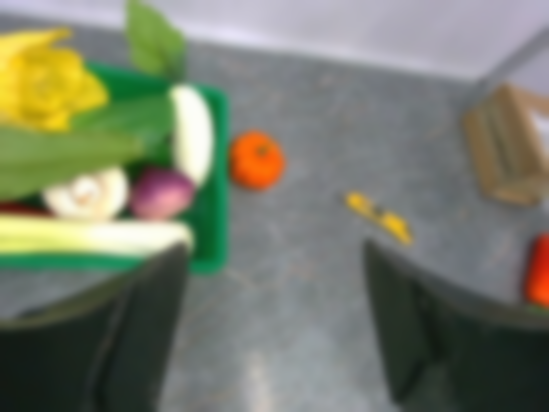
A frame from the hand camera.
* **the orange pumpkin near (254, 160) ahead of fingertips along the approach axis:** 25.1 cm
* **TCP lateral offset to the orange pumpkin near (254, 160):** left: 3.0 cm
